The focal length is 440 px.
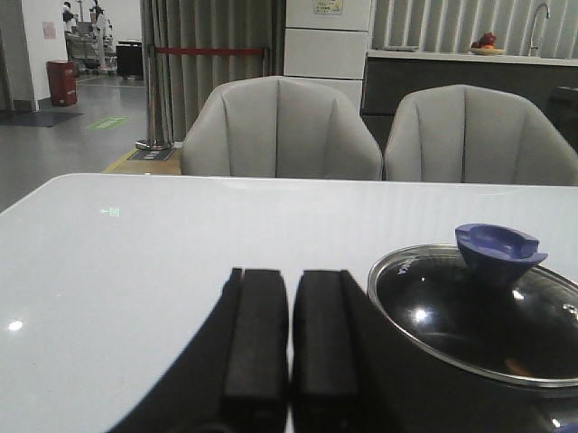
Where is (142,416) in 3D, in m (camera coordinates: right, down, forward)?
(-0.021, 0.032, 0.064)

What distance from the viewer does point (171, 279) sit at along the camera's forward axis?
51.3 centimetres

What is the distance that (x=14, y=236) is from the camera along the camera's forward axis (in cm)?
59.0

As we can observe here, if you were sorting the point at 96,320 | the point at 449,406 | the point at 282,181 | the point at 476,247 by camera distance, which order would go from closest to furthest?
the point at 449,406 < the point at 476,247 < the point at 96,320 < the point at 282,181

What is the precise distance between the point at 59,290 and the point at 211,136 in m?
0.634

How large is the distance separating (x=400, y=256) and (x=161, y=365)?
0.227m

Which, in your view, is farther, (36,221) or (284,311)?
(36,221)

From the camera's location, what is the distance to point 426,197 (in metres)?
0.818

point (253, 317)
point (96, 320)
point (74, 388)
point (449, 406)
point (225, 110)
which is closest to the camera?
point (449, 406)

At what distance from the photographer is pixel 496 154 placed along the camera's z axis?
116.6 cm

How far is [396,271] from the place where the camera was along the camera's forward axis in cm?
38.2

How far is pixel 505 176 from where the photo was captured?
116.3 centimetres

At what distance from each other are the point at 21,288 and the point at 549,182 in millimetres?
1122

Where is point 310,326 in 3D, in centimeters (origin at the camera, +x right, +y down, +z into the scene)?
(0.4, 2.7, 9.4)

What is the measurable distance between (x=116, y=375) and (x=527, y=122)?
3.692 feet

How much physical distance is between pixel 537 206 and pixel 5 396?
2.665 feet

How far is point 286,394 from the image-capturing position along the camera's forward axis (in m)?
0.077

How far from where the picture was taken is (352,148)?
1.087 metres

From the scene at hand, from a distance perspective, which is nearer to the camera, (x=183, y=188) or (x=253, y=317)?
(x=253, y=317)

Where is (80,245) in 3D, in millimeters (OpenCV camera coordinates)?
(-272, 64, 580)

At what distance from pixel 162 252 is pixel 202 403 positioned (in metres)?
0.529

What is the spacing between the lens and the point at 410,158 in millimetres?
1119

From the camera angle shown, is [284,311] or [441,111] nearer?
[284,311]
